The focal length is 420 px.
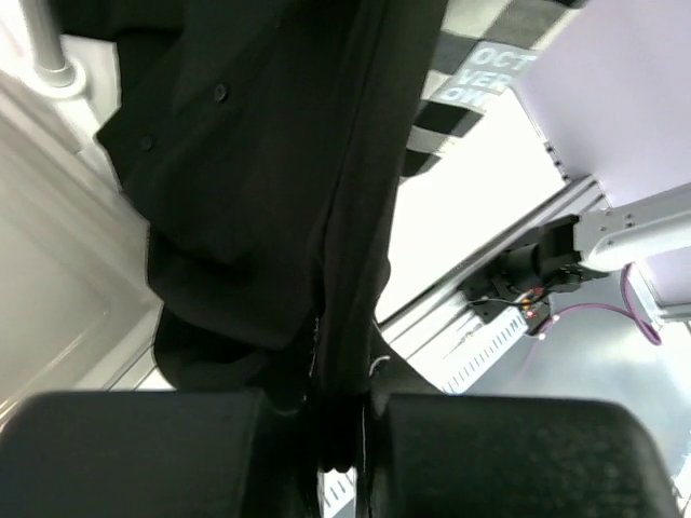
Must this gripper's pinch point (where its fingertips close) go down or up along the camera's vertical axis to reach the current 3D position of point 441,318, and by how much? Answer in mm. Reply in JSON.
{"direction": "down", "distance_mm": 57}

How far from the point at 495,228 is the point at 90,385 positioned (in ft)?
1.844

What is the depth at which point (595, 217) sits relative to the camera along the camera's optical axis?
47.7 centimetres

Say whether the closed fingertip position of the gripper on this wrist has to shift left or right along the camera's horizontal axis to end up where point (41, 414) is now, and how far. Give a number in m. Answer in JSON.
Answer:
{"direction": "left", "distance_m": 0.022}

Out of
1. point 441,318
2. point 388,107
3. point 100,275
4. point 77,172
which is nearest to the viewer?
point 388,107

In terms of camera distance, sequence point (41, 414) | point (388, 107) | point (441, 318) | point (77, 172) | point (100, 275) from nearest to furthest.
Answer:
point (41, 414) → point (388, 107) → point (77, 172) → point (100, 275) → point (441, 318)

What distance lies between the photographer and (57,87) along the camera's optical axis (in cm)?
40.0

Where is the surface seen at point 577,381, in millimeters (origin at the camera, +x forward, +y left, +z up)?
(656, -362, -187)

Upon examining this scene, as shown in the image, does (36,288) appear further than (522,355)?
No

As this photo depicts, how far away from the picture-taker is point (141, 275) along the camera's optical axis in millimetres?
408

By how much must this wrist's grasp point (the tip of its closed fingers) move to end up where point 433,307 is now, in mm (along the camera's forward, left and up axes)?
(418, -118, -40)

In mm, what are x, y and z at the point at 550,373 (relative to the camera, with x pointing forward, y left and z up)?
(636, -309, -169)

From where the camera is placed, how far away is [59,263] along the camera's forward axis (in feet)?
1.294

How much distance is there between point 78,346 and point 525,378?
22.31 inches

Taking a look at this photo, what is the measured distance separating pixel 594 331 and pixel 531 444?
786mm

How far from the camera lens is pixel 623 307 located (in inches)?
29.45

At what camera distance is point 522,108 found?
749mm

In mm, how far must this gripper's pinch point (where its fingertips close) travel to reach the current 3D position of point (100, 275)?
349

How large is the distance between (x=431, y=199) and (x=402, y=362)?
537 mm

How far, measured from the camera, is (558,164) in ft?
2.575

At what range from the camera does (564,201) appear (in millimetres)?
733

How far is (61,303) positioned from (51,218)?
8.1 centimetres

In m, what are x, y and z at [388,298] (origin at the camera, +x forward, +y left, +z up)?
(0.541, -0.053, -0.046)

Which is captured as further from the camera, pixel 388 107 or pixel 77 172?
pixel 77 172

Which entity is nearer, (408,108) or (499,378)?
(408,108)

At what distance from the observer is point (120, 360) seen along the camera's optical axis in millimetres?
398
